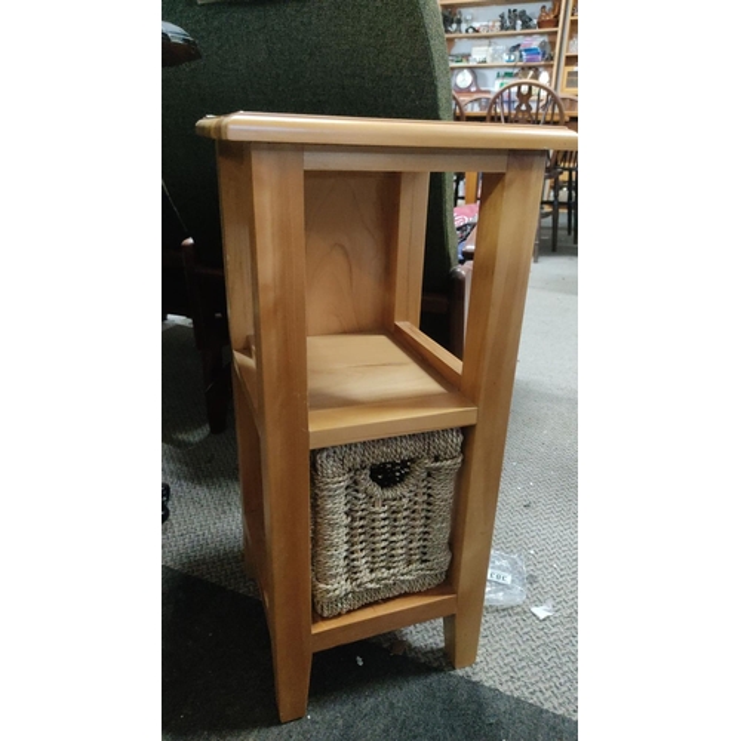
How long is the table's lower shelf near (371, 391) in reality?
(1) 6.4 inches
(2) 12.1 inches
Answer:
(2)
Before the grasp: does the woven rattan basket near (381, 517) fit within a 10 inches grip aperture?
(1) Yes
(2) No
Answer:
(1)
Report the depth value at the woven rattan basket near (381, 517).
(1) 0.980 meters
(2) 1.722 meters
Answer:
(1)
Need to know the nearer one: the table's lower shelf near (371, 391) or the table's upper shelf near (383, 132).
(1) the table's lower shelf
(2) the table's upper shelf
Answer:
(2)
